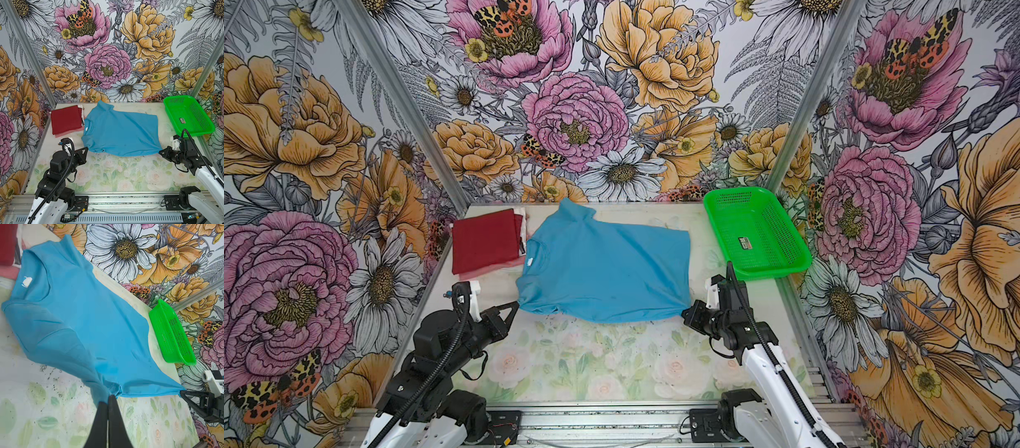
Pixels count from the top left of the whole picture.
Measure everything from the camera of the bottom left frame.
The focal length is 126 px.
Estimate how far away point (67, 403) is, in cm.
26.3
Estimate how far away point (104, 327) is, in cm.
40.4
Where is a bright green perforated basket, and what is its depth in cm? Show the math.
Pixel: (171, 334)
Opposite edges: (158, 302), (181, 363)
Apparent span = sqrt((181 - 158)**2 + (363 - 302)**2) = 65 px
Actual span ~ 32.3 cm
Depth = focal length * actual span / apparent span = 126 * 32.3 / 65 = 62.6 cm
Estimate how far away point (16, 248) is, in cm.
28.6
